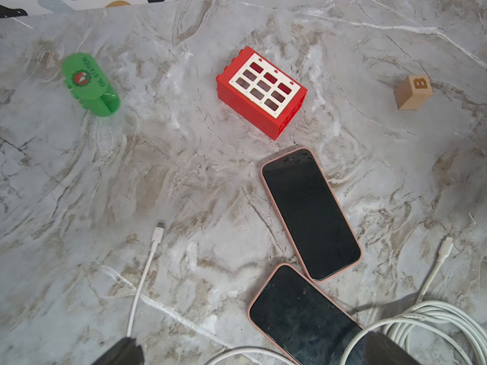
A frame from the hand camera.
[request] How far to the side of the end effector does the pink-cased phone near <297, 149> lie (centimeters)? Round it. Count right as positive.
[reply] 6
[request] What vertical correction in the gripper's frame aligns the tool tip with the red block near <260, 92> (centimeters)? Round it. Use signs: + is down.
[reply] -8
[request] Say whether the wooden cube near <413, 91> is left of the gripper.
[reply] Nope
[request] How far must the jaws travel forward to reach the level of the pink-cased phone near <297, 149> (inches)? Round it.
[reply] 9
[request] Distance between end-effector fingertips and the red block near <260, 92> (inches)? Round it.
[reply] 11
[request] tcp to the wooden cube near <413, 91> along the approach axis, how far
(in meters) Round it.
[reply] 0.28
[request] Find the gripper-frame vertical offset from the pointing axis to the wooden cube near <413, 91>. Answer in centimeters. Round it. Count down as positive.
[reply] -9
